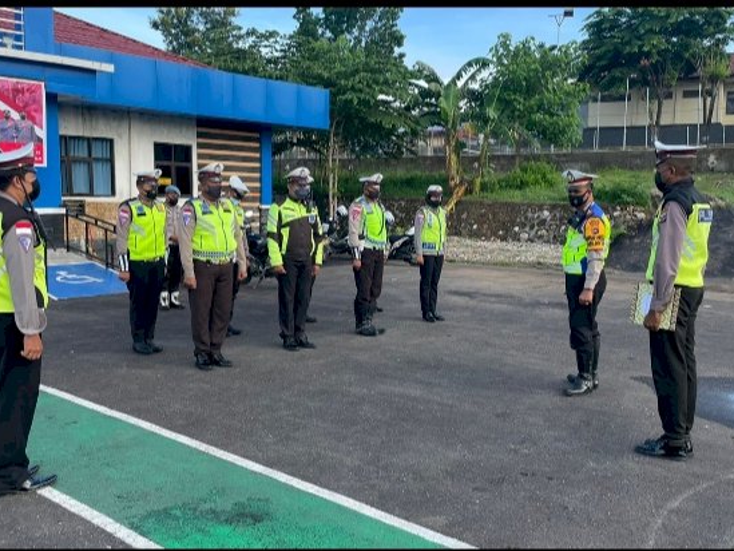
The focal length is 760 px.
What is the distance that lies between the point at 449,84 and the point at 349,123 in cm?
344

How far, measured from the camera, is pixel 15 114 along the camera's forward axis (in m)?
14.1

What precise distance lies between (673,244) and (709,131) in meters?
36.0

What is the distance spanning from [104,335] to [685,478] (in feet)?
23.5

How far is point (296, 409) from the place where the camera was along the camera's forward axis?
630 cm

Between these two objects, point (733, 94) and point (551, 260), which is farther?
point (733, 94)

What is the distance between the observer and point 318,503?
14.2ft

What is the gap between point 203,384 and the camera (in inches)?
281

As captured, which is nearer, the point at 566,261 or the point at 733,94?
the point at 566,261

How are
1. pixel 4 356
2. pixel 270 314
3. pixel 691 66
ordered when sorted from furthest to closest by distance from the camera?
pixel 691 66, pixel 270 314, pixel 4 356

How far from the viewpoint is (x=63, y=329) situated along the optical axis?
990cm

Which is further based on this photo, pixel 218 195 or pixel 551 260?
pixel 551 260

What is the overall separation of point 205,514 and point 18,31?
1338cm

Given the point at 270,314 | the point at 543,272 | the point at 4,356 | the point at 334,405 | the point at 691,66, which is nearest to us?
the point at 4,356

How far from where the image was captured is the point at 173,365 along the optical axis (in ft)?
26.0

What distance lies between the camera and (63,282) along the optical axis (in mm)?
13494

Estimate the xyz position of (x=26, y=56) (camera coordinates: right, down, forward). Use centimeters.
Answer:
(-627, -402, 1396)

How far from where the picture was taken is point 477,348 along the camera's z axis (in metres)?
8.94

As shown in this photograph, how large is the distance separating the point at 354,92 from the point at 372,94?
21.5 inches

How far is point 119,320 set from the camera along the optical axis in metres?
10.7

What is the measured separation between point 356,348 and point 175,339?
231 centimetres

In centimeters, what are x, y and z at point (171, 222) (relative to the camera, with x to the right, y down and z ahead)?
(-277, -75, 1080)

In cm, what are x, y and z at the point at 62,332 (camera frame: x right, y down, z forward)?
(-390, 73, 971)
